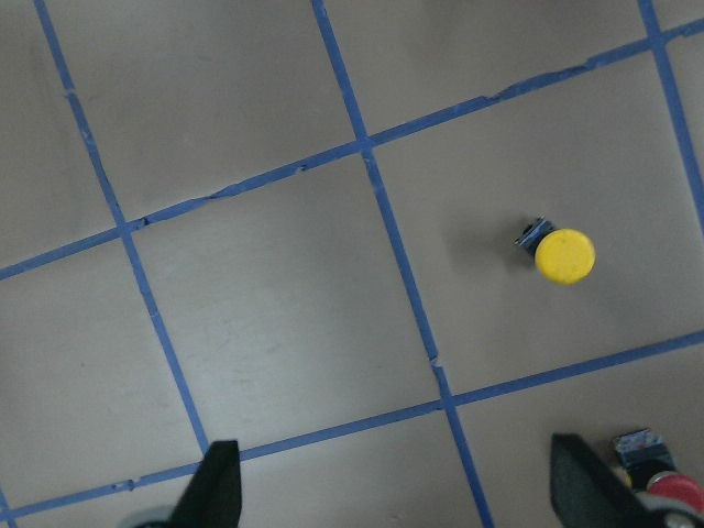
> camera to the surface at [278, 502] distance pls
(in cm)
49.6 centimetres
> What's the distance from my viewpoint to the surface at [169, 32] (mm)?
443 millimetres
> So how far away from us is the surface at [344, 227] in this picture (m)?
0.446 metres
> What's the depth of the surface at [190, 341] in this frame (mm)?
483 millimetres
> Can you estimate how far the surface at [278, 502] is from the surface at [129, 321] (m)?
0.226 metres
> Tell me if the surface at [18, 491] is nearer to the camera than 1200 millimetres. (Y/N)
Y
